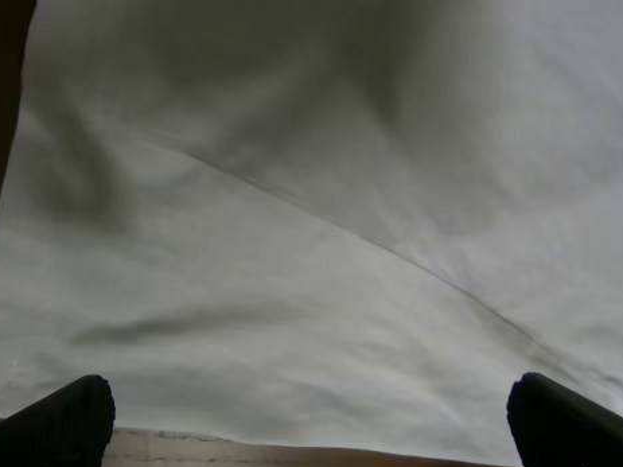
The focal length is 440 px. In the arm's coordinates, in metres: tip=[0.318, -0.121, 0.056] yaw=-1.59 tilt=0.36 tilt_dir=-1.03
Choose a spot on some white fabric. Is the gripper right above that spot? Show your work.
White fabric: at (368, 203)
Spot straight below the gripper: (254, 292)
Gap right in the picture ≈ 0.041 m
Gap up in the picture ≈ 0.030 m
Picture right, in the arm's axes = (cos(yaw), sin(yaw)) = (cos(-1.59), sin(-1.59)) = (-0.019, -1.000)
Picture up, in the arm's axes = (-sin(yaw), cos(yaw)) = (1.000, -0.019)
Move = gap right · picture right + gap up · picture up = 0.041 · (-0.019, -1.000) + 0.030 · (1.000, -0.019) = (0.029, -0.042) m
Goal = tip + move = (0.318, -0.121) + (0.029, -0.042) = (0.347, -0.163) m
Distance to move = √(0.029² + (-0.042)²) = 0.051 m
Lined up (within 0.02 m)? 0.051 ≥ 0.02, so no
